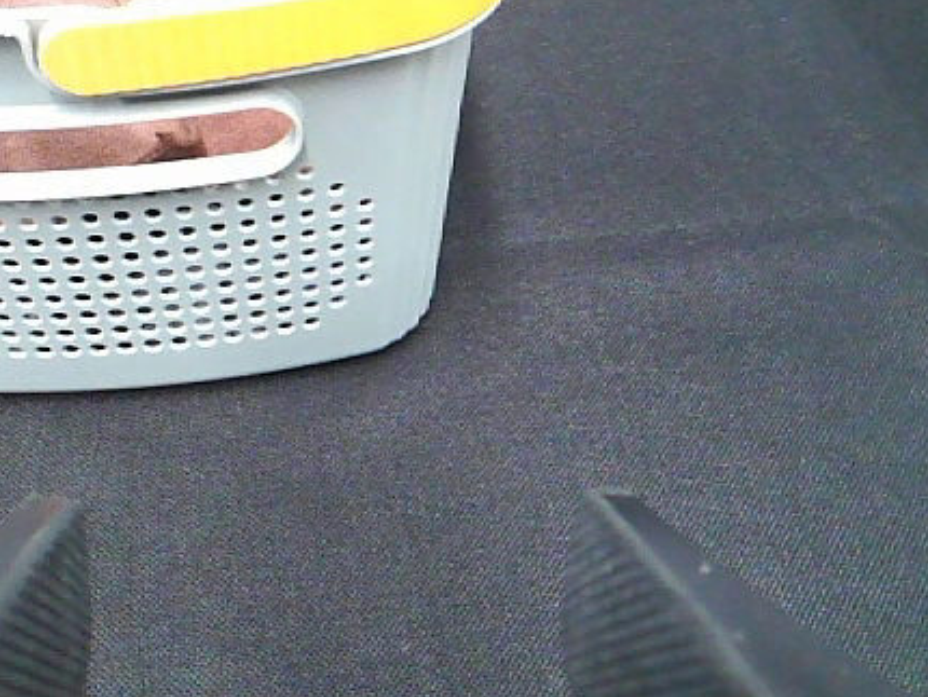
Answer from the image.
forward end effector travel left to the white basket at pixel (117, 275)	25.0 centimetres
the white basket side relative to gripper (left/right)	Left
